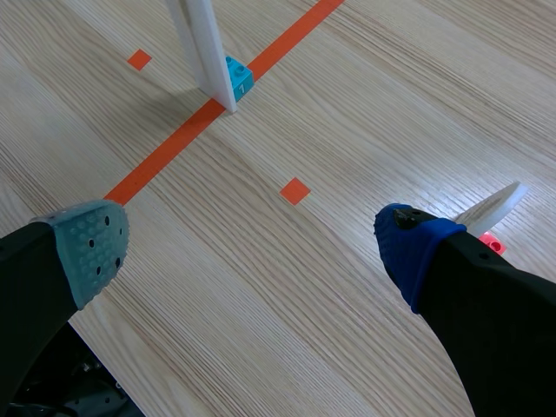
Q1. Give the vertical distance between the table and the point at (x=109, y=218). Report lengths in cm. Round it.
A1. About 18 cm

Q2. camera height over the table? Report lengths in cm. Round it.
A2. About 28 cm

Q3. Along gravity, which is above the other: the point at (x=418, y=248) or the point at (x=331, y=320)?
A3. The point at (x=418, y=248)

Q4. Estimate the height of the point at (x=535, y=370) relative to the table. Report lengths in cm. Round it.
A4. About 21 cm

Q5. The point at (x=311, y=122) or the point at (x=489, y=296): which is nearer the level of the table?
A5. The point at (x=311, y=122)

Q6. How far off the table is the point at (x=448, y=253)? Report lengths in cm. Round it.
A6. About 20 cm

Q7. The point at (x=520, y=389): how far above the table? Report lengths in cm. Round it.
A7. About 21 cm

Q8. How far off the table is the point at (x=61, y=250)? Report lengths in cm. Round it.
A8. About 20 cm

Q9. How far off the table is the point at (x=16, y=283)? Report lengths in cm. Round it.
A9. About 21 cm

